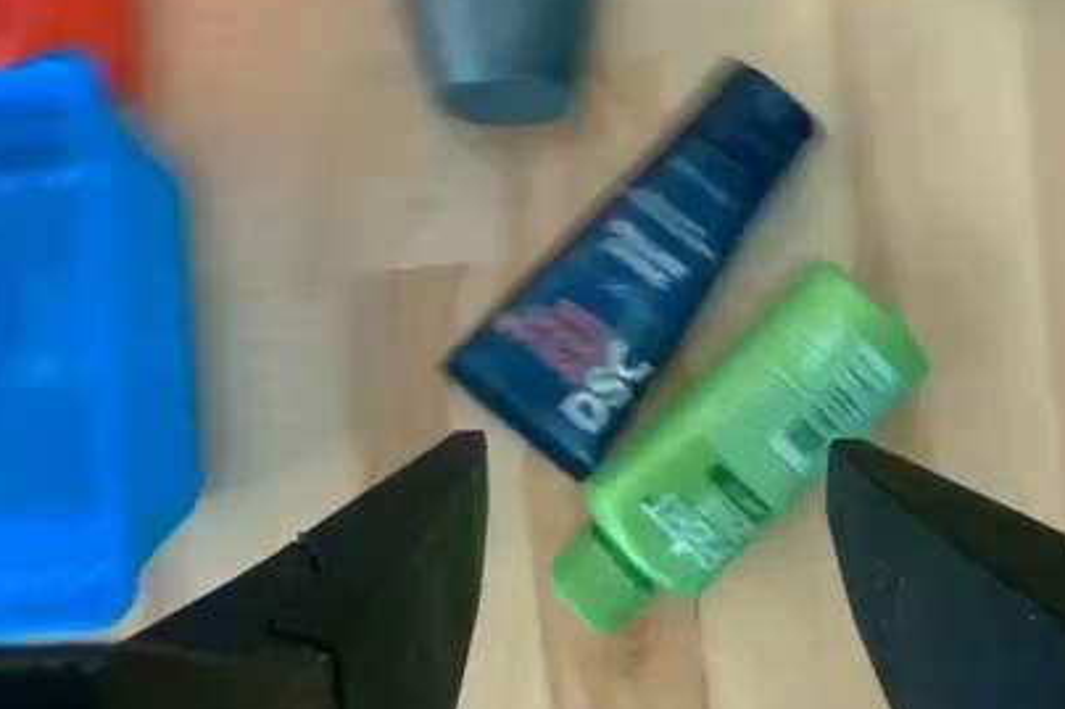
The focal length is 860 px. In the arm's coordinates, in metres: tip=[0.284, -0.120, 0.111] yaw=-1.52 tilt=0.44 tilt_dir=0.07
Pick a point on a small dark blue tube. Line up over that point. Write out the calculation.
Small dark blue tube: pixel (560, 362)
Spot straight below the gripper: (629, 438)
Offset right in the image ≈ -0.017 m
Offset up in the image ≈ 0.019 m
Image right, in the arm's axes = (cos(yaw), sin(yaw)) = (cos(-1.52), sin(-1.52)) = (0.051, -0.999)
Image up, in the arm's axes = (-sin(yaw), cos(yaw)) = (0.999, 0.051)
Move = offset right × image right + offset up × image up = -0.017 × (0.051, -0.999) + 0.019 × (0.999, 0.051) = (0.018, 0.018) m
Target = tip + move = (0.284, -0.120) + (0.018, 0.018) = (0.302, -0.102) m
Distance to move = √(0.018² + 0.018²) = 0.025 m
Lined up to begin with (within 0.02 m)? 0.025 ≥ 0.02, so no
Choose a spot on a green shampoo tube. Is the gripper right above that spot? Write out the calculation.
Green shampoo tube: pixel (823, 367)
Spot straight below the gripper: (629, 438)
Offset right in the image ≈ 0.045 m
Offset up in the image ≈ 0.017 m
Image right, in the arm's axes = (cos(yaw), sin(yaw)) = (cos(-1.52), sin(-1.52)) = (0.051, -0.999)
Image up, in the arm's axes = (-sin(yaw), cos(yaw)) = (0.999, 0.051)
Move = offset right × image right + offset up × image up = 0.045 × (0.051, -0.999) + 0.017 × (0.999, 0.051) = (0.019, -0.044) m
Target = tip + move = (0.284, -0.120) + (0.019, -0.044) = (0.303, -0.164) m
Distance to move = √(0.019² + (-0.044)²) = 0.048 m
Lined up (within 0.02 m)? 0.048 ≥ 0.02, so no
